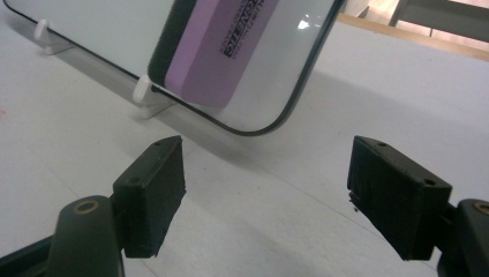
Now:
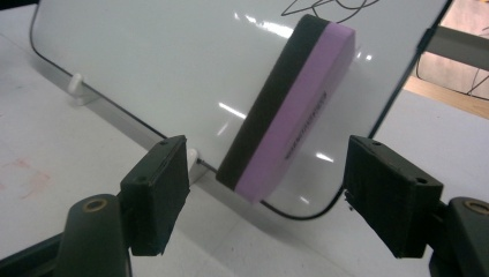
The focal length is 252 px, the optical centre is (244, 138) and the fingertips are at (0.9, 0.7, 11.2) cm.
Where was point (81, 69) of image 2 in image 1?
[47, 15]
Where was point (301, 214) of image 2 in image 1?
[253, 128]
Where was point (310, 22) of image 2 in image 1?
out of view
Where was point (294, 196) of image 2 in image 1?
[246, 111]
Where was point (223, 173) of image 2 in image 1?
[153, 68]
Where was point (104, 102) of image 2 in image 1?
[76, 51]
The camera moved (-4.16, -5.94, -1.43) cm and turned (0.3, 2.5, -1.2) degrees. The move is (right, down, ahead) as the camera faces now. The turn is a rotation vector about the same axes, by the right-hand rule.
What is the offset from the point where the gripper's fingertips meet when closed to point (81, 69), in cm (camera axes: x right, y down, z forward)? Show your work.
Match in image 1: (47, 15)
Lens distortion: small
With the camera's turn undone = (47, 15) rotated by (-0.3, -2.5, 1.2) degrees = (32, 8)
Parallax in y = 8 - 69 = -61 px
Pixels from centre = 8 - 138 = -130 px
Depth = (focal length * move down - pixels from centre * move ahead) / parallax = (252 * (-5.94) - (-130) * (-1.43)) / (-61) = (-1496.88 - 185.9) / (-61) = -1682.78 / (-61) = 27.6 cm
Right of the camera ~ -18.0 cm
Down from the camera ~ -7.6 cm
Offset = (right, down, depth) - fingertips = (-18.0, -7.6, 27.6) - (0.9, 0.7, 11.2) = (-18.9, -8.3, 16.4) cm
Between the fingers? no
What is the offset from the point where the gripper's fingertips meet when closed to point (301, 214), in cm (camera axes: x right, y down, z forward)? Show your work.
Match in image 1: (253, 128)
Lens distortion: small
With the camera's turn undone = (253, 128) rotated by (-0.3, -2.5, 1.2) degrees = (242, 129)
Parallax in y = 129 - 214 = -85 px
Pixels from centre = 129 - 138 = -9 px
Depth = (focal length * move down - pixels from centre * move ahead) / parallax = (252 * (-5.94) - (-9) * (-1.43)) / (-85) = (-1496.88 - 12.87) / (-85) = -1509.75 / (-85) = 17.8 cm
Right of the camera = (x - centre x) * depth / focal length = (301 - 244) * 17.8 / 252 = 4.0 cm
Down from the camera = (y - centre y) * depth / focal length = (214 - 138) * 17.8 / 252 = 5.4 cm
Offset = (right, down, depth) - fingertips = (4.0, 5.4, 17.8) - (0.9, 0.7, 11.2) = (3.1, 4.7, 6.6) cm
Between the fingers? no
